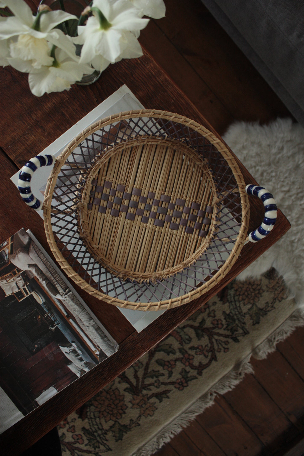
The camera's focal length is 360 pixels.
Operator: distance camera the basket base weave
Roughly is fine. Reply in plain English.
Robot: Somewhere near 58 centimeters.
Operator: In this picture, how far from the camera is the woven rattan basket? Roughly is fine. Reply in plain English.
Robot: About 58 centimeters from the camera.
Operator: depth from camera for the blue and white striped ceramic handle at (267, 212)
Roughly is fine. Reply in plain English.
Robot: 48 centimeters or so.
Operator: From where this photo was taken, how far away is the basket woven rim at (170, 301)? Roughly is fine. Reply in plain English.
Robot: Looks like 50 centimeters.
